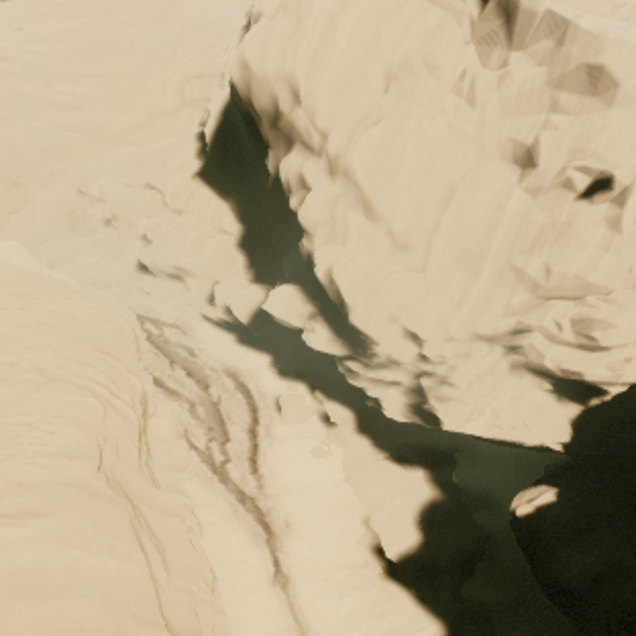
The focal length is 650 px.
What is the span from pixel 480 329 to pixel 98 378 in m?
12.5

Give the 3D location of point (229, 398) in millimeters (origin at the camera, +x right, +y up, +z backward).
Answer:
(-4042, -3635, -28796)

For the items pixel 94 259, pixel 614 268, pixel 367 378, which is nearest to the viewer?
pixel 614 268

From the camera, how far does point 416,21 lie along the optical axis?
69.8ft

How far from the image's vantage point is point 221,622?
50.9ft

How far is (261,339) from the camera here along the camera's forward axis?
101ft

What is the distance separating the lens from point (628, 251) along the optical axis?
19213mm

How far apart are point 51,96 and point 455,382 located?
86.6 feet

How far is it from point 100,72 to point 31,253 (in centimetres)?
1111

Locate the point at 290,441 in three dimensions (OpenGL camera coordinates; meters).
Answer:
(-1.28, -5.37, -28.07)

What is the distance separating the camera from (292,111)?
78.5 ft

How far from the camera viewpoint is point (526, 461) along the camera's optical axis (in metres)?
27.8

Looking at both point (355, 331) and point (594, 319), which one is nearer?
point (594, 319)

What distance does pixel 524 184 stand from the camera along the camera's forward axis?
68.6 feet

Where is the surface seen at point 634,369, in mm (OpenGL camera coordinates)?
(8824, -1502, -19172)

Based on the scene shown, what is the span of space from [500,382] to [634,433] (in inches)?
164

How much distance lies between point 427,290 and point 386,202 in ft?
10.9

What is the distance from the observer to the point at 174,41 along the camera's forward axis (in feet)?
120

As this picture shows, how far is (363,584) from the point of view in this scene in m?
24.4

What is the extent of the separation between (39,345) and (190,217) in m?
17.2

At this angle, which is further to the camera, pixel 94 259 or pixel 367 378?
pixel 94 259

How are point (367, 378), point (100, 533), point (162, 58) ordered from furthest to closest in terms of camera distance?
point (162, 58) > point (367, 378) > point (100, 533)

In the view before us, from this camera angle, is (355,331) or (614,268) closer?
(614,268)
